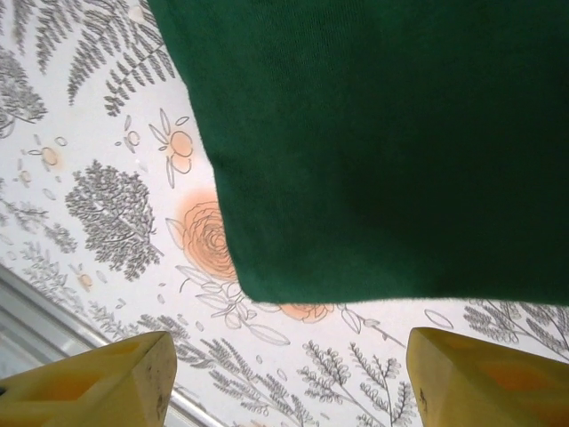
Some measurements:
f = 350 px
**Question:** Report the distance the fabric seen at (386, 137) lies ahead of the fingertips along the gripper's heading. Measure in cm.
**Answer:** approximately 3.0 cm

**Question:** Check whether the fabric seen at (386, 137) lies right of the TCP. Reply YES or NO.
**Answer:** YES

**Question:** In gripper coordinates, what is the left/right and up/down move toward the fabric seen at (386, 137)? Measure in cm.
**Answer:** right 2.7 cm, up 4.9 cm

